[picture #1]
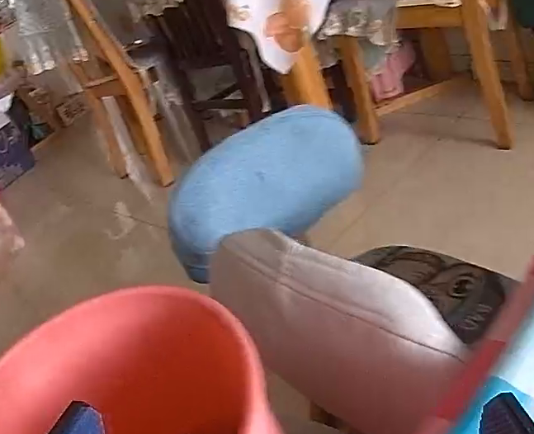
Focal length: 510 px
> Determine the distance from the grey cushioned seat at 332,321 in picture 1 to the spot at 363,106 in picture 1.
1248 mm.
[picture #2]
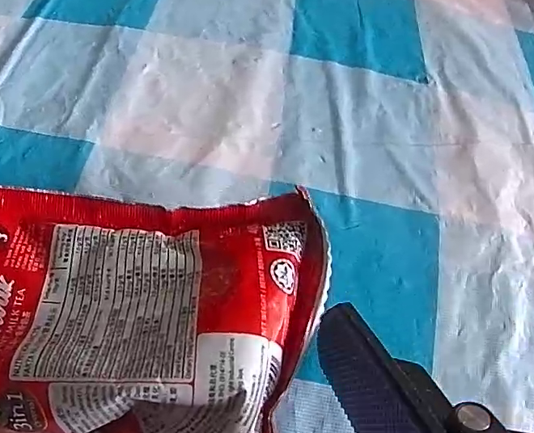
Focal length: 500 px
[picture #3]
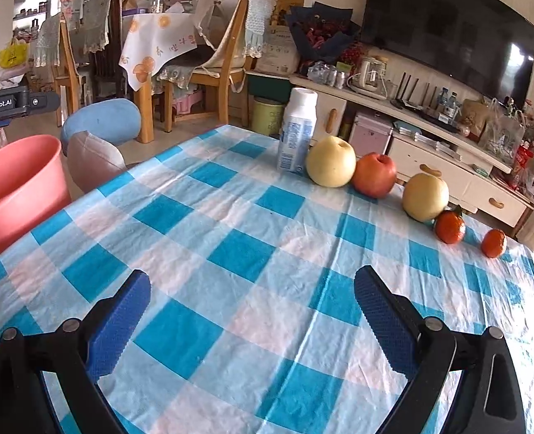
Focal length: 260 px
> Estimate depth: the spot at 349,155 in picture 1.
614 mm.
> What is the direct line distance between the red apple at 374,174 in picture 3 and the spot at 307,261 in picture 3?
190 mm.
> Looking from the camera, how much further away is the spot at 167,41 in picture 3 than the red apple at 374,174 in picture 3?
670 mm.
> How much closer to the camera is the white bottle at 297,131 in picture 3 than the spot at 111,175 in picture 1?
1735 mm.
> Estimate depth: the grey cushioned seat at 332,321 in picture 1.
306 mm.
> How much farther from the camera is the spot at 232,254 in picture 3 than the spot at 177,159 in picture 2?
115 mm.
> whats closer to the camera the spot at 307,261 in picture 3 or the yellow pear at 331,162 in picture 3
The spot at 307,261 in picture 3.
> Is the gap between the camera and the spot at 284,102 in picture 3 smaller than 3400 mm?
Yes.
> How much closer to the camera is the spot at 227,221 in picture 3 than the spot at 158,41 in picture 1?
1233 mm.
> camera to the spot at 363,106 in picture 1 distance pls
1464 mm.
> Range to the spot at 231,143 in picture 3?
470 mm.
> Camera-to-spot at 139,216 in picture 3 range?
278 mm.
